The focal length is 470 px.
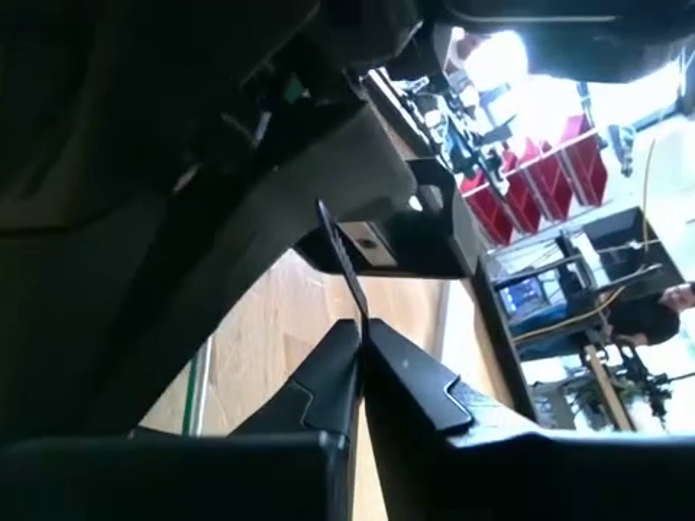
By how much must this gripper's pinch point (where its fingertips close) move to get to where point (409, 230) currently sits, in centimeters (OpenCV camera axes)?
(1.3, -2.7, 2.4)

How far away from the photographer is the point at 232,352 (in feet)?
0.616

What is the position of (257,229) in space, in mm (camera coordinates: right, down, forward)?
(-14, -5, 72)

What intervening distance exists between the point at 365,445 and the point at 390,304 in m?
0.126

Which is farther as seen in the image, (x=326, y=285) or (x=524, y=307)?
(x=524, y=307)

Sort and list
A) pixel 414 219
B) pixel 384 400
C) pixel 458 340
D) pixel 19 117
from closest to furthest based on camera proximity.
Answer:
pixel 19 117 → pixel 384 400 → pixel 414 219 → pixel 458 340

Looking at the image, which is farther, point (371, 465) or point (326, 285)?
point (326, 285)

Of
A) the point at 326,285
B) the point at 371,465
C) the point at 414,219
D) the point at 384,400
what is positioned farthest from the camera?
the point at 326,285

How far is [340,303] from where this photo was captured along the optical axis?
0.941 feet

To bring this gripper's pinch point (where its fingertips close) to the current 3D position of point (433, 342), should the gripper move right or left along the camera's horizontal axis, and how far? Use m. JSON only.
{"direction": "right", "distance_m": 0.067}

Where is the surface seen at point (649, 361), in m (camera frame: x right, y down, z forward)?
(2.186, 0.732, 3.507)

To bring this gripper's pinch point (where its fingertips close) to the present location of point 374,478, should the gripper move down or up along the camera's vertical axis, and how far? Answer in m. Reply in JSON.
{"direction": "down", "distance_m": 0.092}

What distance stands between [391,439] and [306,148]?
5.0cm

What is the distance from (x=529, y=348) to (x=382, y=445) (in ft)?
11.964

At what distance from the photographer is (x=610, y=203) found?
392.0 cm

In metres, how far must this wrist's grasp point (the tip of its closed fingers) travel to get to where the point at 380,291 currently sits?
0.236

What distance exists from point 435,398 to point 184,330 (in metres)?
0.037

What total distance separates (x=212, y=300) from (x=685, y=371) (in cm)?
418.4

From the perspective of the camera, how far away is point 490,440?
0.055 metres

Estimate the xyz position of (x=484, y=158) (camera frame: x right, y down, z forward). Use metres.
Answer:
(0.897, -0.674, 3.150)

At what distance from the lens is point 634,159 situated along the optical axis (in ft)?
12.859

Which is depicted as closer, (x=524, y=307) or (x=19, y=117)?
(x=19, y=117)

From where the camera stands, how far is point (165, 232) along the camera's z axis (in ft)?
0.207

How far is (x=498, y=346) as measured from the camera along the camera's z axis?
0.575 m

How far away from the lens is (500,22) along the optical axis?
8.4 centimetres

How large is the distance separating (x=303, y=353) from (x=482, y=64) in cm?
417.9

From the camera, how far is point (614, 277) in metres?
3.320
